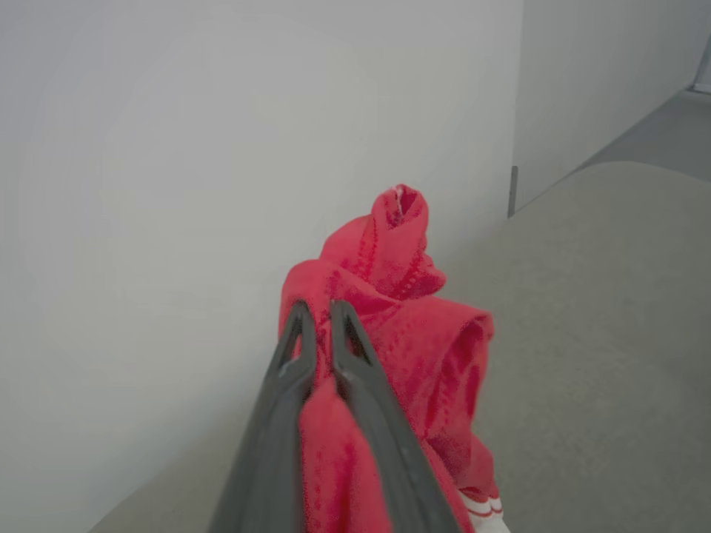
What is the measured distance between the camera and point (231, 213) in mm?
464

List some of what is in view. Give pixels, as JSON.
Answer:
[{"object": "garment", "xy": [423, 354]}]

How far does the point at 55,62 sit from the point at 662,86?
145.6 cm

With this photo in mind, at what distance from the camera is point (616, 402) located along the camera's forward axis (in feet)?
1.29

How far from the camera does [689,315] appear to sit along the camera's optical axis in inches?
17.63

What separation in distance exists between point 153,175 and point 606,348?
559mm

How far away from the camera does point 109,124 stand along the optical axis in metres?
0.35

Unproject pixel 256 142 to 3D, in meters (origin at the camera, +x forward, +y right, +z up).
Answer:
(0.446, -0.122, 0.153)

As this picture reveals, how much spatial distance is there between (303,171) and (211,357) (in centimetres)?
31.3

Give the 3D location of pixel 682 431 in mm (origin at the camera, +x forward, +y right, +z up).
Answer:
(363, 326, -165)

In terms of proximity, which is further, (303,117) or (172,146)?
(303,117)

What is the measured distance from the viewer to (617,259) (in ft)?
1.75

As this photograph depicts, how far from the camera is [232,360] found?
1.863 feet

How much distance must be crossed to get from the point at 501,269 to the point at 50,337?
613 mm

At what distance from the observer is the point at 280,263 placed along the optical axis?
21.29 inches

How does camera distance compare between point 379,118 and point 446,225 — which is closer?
point 379,118

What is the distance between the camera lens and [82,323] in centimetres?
40.6
